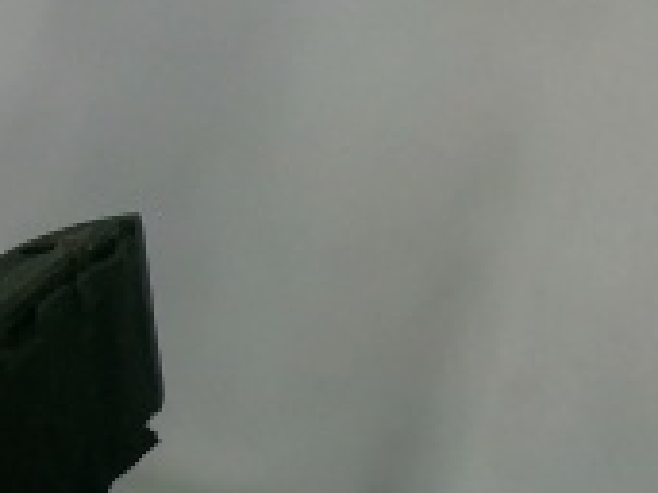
Pixel (25, 17) — depth, in inches? Answer: 9.7
What depth does the camera see pixel (486, 28) at, in inches? Answer: 9.3
how far away is pixel (225, 213) from the camera in this shot
(Unit: inches) Answer: 9.2
Depth estimate for pixel (506, 333), please. (Unit: inches) Answer: 8.7
What depth does the camera see pixel (640, 167) at, in inches? Answer: 8.9
distance camera pixel (563, 113)
(Unit: inches) Answer: 9.1
If I'm looking through this camera, how far away is pixel (421, 190), in inches? Answer: 9.0
